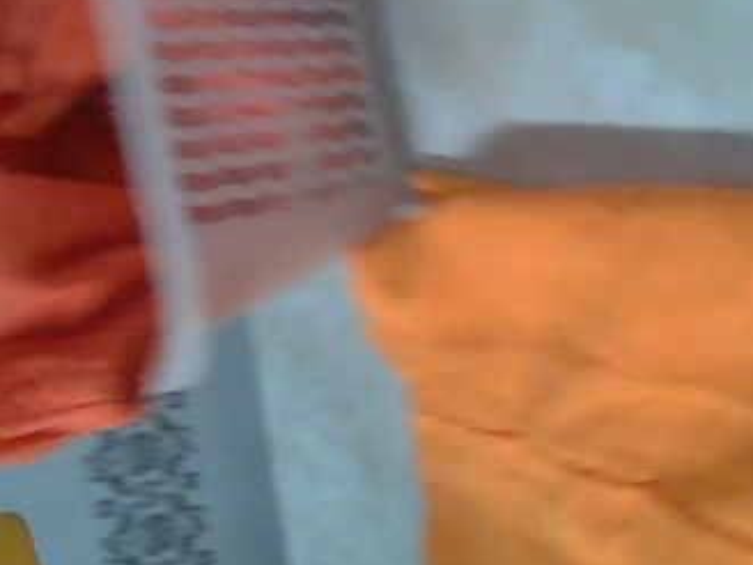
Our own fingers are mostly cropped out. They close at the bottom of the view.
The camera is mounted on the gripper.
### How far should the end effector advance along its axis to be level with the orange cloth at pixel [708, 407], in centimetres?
about 10.8 cm

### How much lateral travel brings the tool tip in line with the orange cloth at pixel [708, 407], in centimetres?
5.6 cm right

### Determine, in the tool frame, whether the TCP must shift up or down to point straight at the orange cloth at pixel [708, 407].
down

